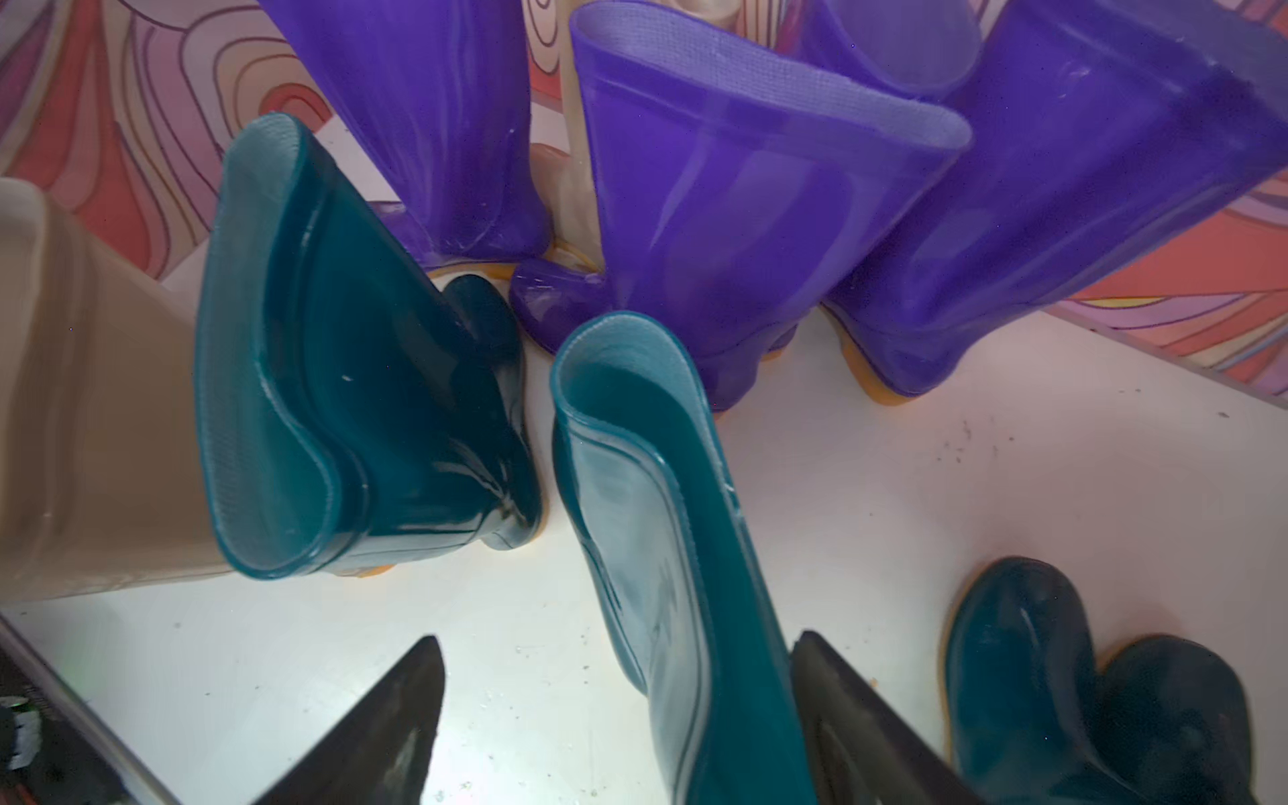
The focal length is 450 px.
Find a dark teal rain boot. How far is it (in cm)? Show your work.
Position in the image: (1017, 652)
Endpoints: (949, 721), (1095, 673)
Size in pixels = √((1095 - 949)² + (721 - 673)²) = 154 px
Physical size ≈ 9.8 cm
Distance from the camera = focal length × physical size / size in pixels = 450 × 9.8 / 154 = 28.6 cm
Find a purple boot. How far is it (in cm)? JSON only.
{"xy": [758, 163], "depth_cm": 20.7}
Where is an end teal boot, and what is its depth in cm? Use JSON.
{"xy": [646, 484], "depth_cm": 14.6}
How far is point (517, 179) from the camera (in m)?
0.396
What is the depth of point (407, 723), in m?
0.079
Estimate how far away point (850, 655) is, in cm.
34.9
